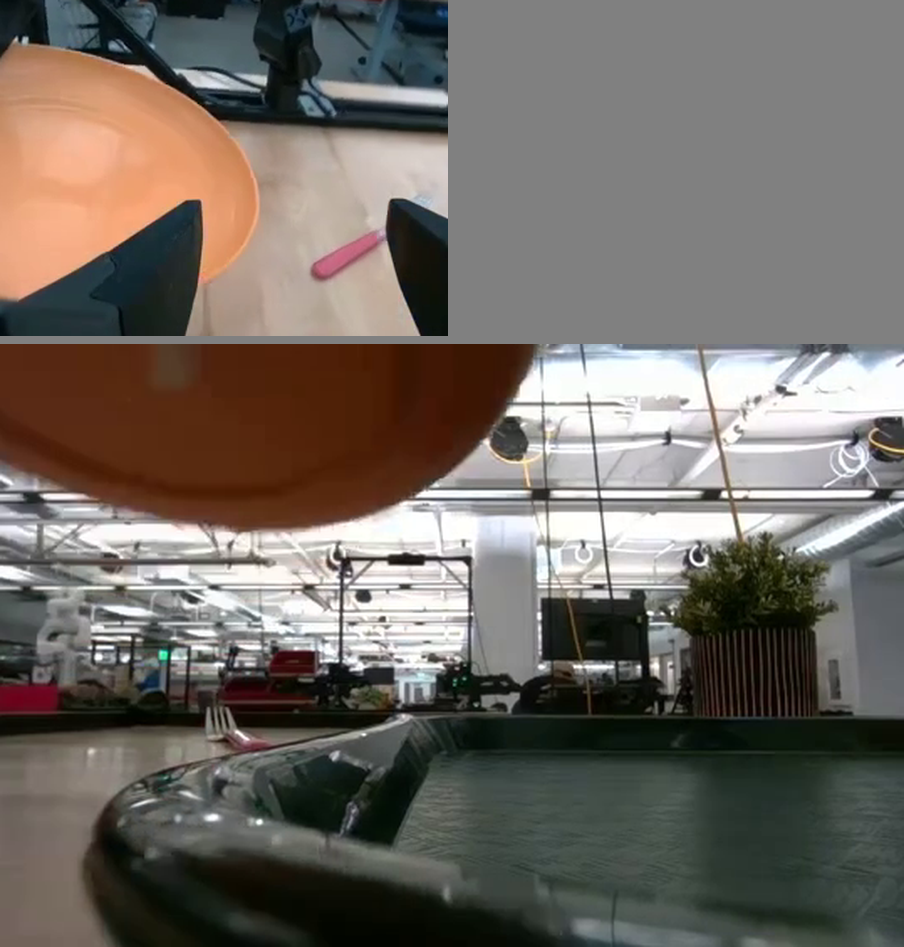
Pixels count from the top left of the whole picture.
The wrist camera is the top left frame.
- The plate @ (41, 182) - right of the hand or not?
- No.
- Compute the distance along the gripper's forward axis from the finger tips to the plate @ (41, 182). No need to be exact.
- Roughly 18cm.
